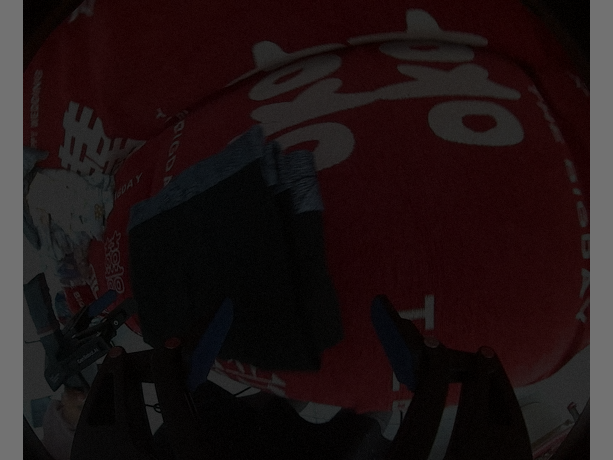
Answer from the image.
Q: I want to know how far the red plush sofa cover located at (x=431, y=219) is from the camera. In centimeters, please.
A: 16.0 centimeters
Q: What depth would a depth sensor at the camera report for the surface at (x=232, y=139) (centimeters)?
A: 26.2 centimeters
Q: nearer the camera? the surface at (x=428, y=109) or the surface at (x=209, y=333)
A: The surface at (x=209, y=333)
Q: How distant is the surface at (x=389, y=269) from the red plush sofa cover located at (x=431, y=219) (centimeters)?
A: 5.6 centimeters
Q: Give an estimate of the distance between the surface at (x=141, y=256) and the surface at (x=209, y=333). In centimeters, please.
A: 21.2 centimeters
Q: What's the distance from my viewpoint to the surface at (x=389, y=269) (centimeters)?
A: 17.2 centimeters
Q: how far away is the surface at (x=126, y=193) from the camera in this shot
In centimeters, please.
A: 44.0 centimeters
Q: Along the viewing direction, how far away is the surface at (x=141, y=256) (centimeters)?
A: 21.7 centimeters
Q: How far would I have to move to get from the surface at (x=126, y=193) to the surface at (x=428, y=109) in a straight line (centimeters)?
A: 66.4 centimeters
